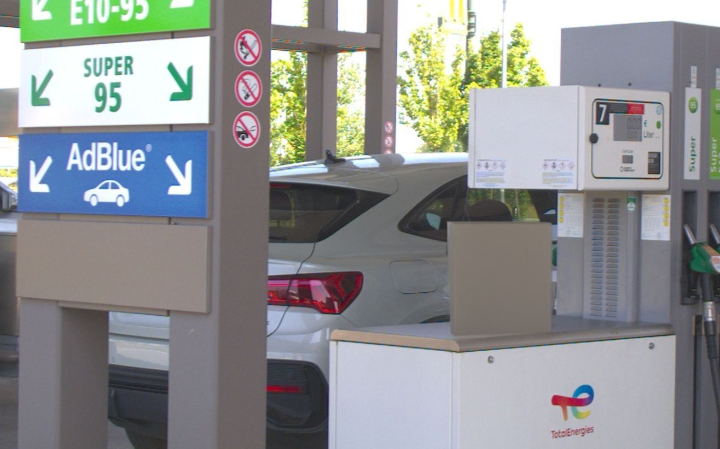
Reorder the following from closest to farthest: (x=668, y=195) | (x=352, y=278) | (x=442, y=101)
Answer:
(x=668, y=195), (x=352, y=278), (x=442, y=101)

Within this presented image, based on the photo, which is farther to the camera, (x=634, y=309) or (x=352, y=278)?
(x=352, y=278)

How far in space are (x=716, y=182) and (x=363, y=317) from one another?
5.33 feet

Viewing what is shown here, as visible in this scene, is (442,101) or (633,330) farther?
(442,101)

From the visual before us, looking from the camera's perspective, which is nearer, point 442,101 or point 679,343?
point 679,343

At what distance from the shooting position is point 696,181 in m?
6.83

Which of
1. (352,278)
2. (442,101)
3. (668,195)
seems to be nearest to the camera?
(668,195)

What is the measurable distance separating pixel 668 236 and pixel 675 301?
237 millimetres

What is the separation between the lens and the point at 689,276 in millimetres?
6818

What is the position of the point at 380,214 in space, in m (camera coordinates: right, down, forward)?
(0.09, -0.04, 8.01)

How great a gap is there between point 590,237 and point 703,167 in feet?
1.76

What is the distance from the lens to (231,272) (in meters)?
4.96

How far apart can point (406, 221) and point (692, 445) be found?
189cm

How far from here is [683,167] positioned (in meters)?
6.73

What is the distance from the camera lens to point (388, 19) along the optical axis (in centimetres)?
1567

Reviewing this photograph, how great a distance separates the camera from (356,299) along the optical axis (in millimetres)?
7763

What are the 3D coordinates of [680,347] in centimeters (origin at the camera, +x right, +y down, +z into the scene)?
(114, 43, 667)

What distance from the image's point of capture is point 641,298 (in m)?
6.88

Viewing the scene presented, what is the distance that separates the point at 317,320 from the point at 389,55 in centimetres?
814

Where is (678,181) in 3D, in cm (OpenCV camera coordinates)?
(113, -15, 669)

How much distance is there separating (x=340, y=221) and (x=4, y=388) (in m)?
5.20

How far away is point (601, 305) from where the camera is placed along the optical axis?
7.01 meters

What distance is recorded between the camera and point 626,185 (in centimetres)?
653
